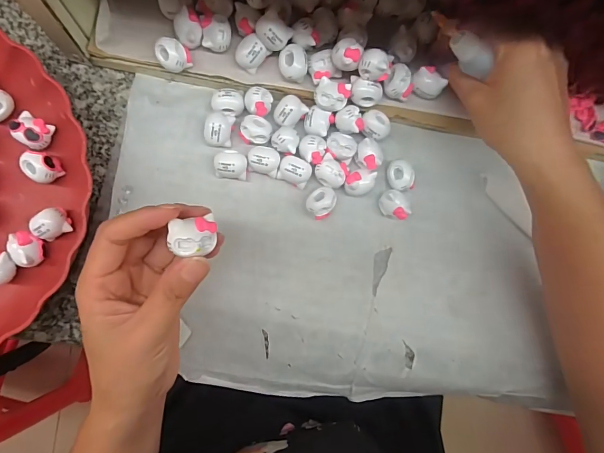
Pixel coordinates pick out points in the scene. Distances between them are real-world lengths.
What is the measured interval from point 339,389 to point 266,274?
4.55 inches

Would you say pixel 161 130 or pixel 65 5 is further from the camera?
pixel 161 130

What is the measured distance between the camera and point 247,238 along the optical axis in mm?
294

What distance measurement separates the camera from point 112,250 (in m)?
0.189

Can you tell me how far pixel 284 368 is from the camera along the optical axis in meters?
0.296

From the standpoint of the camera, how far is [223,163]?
11.08 inches

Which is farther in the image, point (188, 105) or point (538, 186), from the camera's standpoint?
point (188, 105)

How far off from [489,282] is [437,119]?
0.472ft

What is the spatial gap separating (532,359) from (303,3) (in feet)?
1.135

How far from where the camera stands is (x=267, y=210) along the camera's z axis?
299 millimetres

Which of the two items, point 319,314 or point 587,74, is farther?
point 587,74

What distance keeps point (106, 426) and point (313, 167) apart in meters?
0.219

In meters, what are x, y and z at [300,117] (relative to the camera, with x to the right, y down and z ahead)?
(-0.002, -0.086, 0.298)

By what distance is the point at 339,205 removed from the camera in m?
0.310

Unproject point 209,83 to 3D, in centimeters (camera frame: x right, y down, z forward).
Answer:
(-7.5, -11.6, 30.1)

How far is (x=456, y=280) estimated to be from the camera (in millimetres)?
322

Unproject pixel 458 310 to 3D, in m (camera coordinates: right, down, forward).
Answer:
(0.130, 0.070, 0.320)

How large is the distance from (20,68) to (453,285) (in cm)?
37.2

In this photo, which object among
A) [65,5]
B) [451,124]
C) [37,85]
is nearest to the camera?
[65,5]

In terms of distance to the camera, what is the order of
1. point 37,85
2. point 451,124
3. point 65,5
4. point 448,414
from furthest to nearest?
1. point 448,414
2. point 451,124
3. point 37,85
4. point 65,5

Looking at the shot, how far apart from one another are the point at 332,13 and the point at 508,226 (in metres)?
0.226

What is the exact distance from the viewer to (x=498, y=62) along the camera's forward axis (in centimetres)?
24.9

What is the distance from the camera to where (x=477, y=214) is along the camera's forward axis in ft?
1.076
